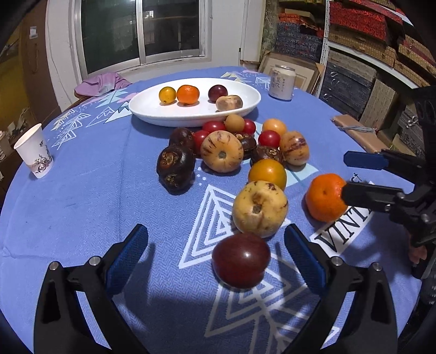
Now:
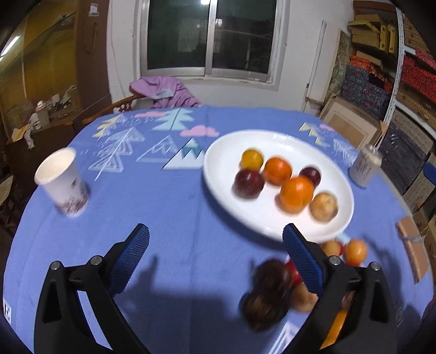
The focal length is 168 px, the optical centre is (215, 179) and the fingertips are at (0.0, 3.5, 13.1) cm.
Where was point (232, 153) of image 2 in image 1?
[151, 95]
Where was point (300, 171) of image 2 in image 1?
[209, 90]
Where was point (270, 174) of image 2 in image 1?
[182, 96]
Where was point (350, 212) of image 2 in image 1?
[254, 100]
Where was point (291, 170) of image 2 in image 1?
[198, 90]
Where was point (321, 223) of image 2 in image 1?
[226, 110]
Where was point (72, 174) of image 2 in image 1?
[39, 137]
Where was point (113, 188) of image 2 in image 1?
[70, 147]
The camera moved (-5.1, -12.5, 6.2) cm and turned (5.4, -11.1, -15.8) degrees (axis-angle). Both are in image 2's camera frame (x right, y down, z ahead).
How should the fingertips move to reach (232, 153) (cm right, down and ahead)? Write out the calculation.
Same point in image 1: (151, 95)
Lens distortion: too large to triangulate
Depth by eye ≈ 29.9 cm
Right of the camera ≈ 3.0 cm
Down from the camera ≈ -4.8 cm
From the fingertips = (right, down, depth) − fingertips = (3.0, -4.8, 29.9) − (0.0, 3.5, 13.1) = (3.0, -8.3, 16.8) cm
Between the fingers? no
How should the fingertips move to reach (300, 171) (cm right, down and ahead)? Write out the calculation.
Same point in image 1: (209, 90)
Lens distortion: too large to triangulate
Depth by eye ≈ 25.1 cm
Right of the camera ≈ 14.1 cm
Down from the camera ≈ -1.4 cm
From the fingertips = (right, down, depth) − fingertips = (14.1, -1.4, 25.1) − (0.0, 3.5, 13.1) = (14.1, -4.9, 12.0) cm
Between the fingers? no
